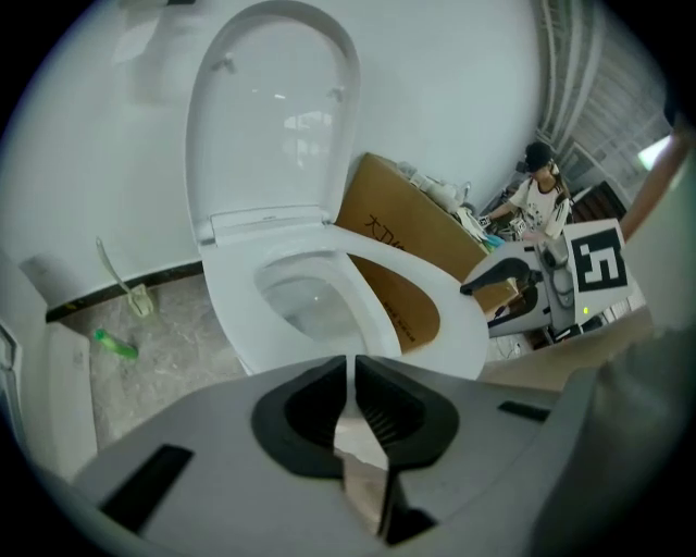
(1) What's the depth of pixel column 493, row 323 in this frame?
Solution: approx. 16 centimeters
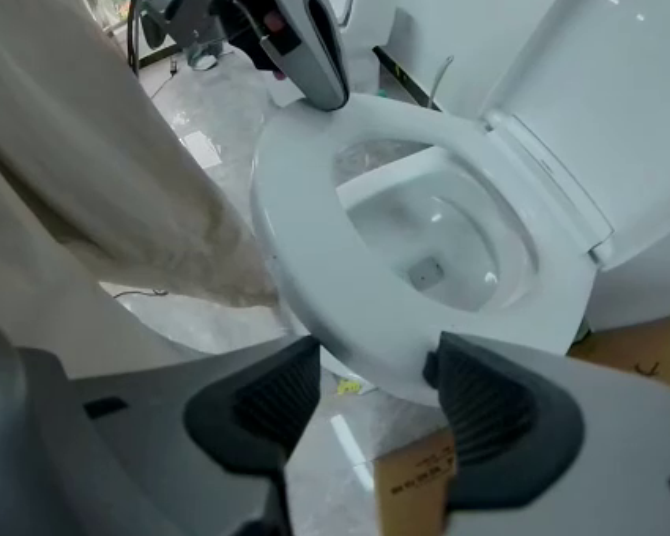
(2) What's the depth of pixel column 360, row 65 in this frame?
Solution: approx. 84 centimeters
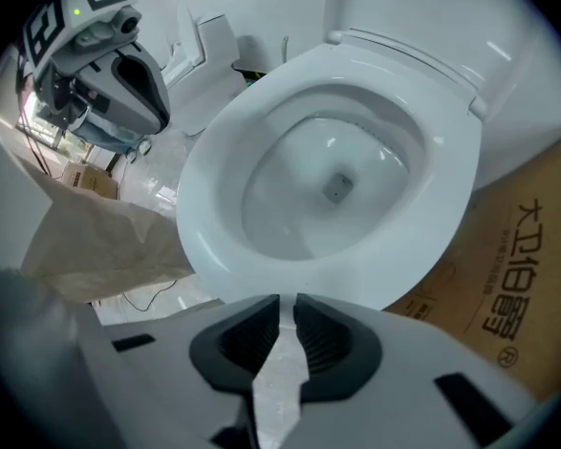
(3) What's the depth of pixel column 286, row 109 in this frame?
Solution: approx. 21 centimeters
